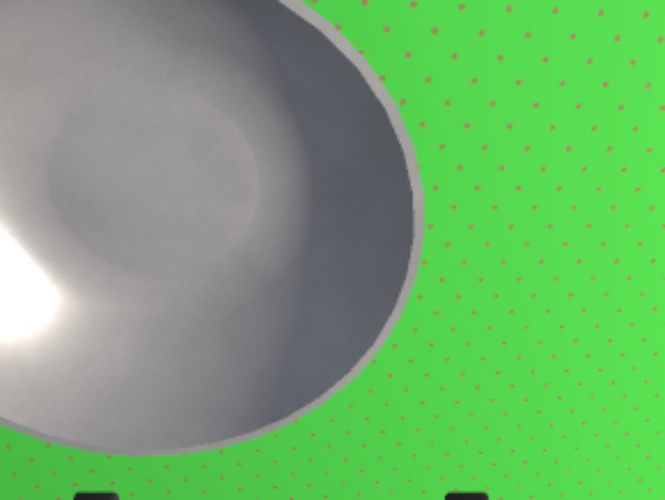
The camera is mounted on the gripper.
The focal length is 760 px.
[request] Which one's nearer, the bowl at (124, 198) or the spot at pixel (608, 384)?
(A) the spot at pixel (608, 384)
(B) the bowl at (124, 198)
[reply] (B) the bowl at (124, 198)
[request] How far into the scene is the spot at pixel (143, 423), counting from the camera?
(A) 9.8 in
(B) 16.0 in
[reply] (A) 9.8 in
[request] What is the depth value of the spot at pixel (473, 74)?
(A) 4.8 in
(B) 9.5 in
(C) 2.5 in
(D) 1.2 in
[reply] (B) 9.5 in
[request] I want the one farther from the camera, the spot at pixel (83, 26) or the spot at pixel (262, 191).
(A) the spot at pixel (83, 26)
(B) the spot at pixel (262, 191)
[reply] (B) the spot at pixel (262, 191)
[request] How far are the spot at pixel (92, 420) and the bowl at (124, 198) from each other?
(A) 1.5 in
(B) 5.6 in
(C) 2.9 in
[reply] (C) 2.9 in
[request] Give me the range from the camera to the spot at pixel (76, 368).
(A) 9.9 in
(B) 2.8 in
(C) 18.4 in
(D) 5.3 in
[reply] (A) 9.9 in
